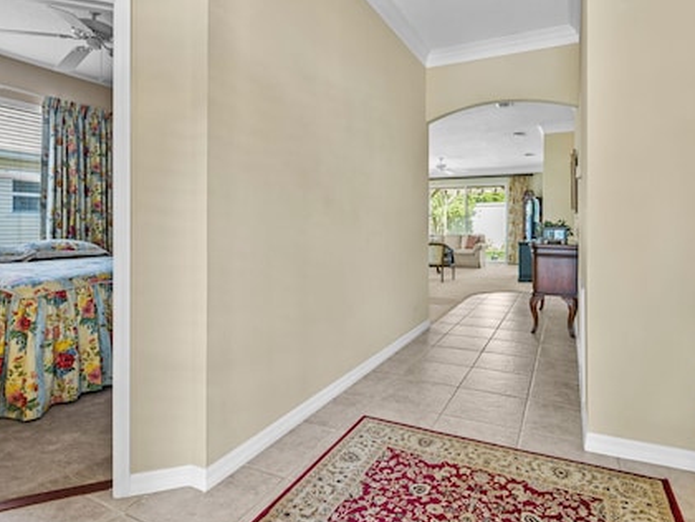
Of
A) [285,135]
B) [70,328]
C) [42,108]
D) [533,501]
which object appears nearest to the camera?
[533,501]

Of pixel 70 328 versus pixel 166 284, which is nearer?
pixel 166 284

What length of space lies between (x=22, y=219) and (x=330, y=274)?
11.6 feet

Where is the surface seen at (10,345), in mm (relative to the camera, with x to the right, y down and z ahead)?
(-1930, 473, 2519)

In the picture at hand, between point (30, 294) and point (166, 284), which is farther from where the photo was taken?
point (30, 294)

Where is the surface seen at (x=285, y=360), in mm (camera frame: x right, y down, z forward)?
(-331, 537, 2330)

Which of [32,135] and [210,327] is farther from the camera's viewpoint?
[32,135]

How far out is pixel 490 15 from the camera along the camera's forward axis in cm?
322

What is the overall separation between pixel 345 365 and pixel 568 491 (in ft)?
4.99

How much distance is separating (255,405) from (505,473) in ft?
4.00

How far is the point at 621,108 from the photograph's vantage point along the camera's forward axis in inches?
74.2

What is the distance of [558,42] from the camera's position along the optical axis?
11.3 ft

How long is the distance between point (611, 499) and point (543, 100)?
3.14 metres

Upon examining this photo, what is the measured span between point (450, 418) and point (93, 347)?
2.37m

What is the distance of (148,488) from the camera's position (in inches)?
73.0

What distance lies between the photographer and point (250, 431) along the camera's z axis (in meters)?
2.10

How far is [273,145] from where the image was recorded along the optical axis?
2.15 m

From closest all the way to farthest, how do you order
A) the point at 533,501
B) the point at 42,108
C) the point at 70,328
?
the point at 533,501 < the point at 70,328 < the point at 42,108

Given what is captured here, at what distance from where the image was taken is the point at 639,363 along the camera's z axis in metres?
1.97

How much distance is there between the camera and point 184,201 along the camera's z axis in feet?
5.87

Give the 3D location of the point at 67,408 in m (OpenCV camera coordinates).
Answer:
(-1.72, 0.89, 2.70)

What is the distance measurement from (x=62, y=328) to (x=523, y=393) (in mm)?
2996

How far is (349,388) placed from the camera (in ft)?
9.63
